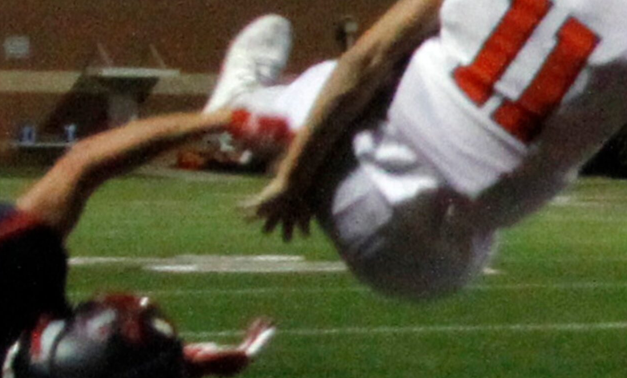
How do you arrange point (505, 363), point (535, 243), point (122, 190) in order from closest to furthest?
point (505, 363)
point (535, 243)
point (122, 190)

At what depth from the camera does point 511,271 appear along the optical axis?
1553cm

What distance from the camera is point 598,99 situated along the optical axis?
195 inches

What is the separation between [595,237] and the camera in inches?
818

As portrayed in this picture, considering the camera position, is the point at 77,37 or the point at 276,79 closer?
the point at 276,79

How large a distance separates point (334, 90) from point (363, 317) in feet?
21.5

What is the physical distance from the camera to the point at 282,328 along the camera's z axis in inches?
439

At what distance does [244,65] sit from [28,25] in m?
45.7

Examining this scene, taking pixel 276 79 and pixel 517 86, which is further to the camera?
pixel 276 79

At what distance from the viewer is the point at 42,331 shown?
4421 mm

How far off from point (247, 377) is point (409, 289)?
347 centimetres

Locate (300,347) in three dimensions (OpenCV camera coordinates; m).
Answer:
(-0.05, 0.68, 10.25)

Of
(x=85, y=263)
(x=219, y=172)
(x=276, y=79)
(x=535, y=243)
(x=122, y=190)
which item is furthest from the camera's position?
(x=219, y=172)

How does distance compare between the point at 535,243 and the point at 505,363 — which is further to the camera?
the point at 535,243

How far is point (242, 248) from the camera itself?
18.3 meters

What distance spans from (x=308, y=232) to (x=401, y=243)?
223 millimetres

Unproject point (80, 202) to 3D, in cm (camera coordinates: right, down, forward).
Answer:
(-47, 3, 485)

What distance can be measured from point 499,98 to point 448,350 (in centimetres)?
521

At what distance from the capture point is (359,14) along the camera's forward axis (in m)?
52.1

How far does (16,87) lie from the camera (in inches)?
2010

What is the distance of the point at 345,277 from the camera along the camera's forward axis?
14513 millimetres

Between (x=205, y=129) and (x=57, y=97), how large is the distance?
46.6 meters

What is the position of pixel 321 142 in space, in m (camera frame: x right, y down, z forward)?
(0.02, -0.10, 5.27)
